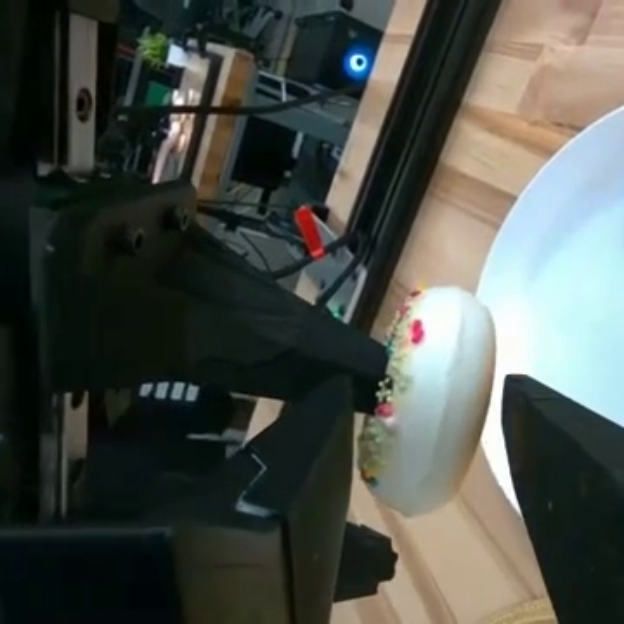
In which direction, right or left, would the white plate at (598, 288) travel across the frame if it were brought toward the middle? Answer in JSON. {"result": "left"}
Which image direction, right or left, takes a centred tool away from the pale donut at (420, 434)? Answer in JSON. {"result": "left"}
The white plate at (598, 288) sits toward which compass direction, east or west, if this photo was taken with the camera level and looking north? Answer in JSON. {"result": "east"}
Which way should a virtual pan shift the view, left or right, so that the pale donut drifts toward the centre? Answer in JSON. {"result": "right"}
